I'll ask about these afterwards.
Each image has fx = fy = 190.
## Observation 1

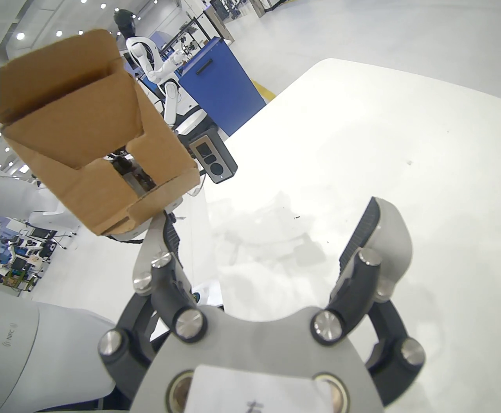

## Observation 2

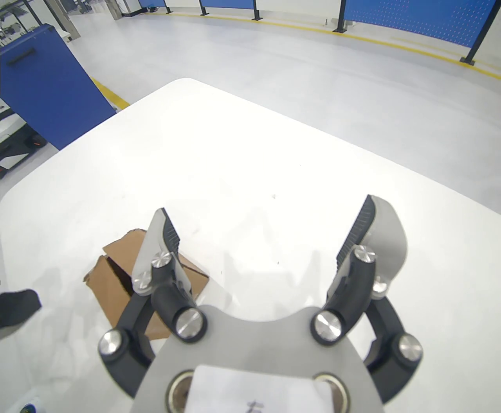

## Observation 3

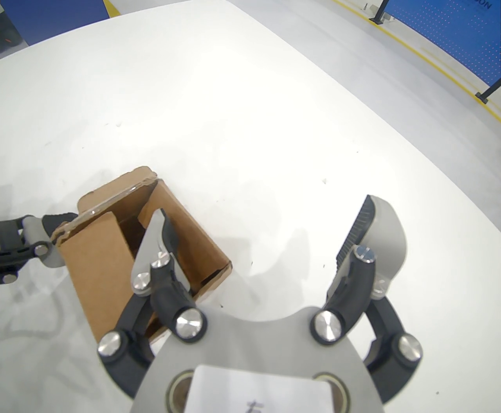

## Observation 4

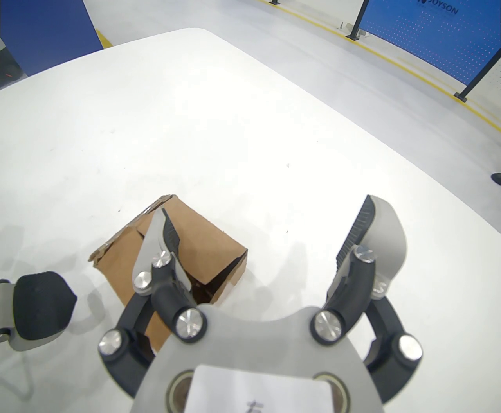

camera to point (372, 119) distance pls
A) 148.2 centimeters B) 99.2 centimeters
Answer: A
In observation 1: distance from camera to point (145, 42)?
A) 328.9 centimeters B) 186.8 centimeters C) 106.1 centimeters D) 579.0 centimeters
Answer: B
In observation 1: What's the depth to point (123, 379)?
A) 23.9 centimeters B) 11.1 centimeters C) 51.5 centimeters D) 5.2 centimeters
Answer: D
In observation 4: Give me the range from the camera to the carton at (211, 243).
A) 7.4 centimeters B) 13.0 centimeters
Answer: B
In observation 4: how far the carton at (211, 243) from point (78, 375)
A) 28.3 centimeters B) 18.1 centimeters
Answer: B
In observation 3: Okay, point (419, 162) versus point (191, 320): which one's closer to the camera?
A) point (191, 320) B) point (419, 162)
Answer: A
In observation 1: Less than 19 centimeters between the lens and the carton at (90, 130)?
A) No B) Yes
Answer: B
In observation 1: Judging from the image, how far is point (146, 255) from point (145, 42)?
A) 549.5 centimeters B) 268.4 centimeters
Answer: B
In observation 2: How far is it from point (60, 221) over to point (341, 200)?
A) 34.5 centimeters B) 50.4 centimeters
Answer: B
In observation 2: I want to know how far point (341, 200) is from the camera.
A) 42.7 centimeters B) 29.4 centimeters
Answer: B
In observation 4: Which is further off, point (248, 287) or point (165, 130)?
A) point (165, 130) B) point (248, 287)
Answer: A
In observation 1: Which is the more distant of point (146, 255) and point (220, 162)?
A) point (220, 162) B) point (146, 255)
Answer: A
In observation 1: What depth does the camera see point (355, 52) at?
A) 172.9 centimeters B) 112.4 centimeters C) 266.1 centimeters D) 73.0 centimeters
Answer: A
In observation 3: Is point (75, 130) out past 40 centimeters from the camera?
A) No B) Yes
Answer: A
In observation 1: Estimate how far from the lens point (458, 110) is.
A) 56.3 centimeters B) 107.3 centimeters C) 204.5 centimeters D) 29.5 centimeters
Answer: D
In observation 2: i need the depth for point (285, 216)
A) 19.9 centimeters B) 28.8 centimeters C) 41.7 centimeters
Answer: B
